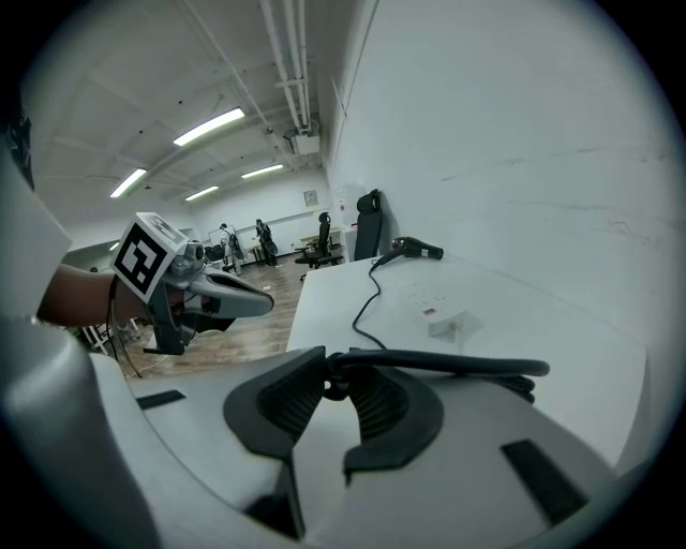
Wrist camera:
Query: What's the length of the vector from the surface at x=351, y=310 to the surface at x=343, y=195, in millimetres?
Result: 1506 mm
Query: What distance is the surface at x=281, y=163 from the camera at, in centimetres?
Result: 414.0 cm
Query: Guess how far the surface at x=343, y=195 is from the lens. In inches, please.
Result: 63.4 in
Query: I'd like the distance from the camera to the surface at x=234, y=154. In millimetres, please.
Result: 3379 mm
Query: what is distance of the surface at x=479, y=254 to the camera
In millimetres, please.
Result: 439 mm
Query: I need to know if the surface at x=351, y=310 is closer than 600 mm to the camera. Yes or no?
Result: yes
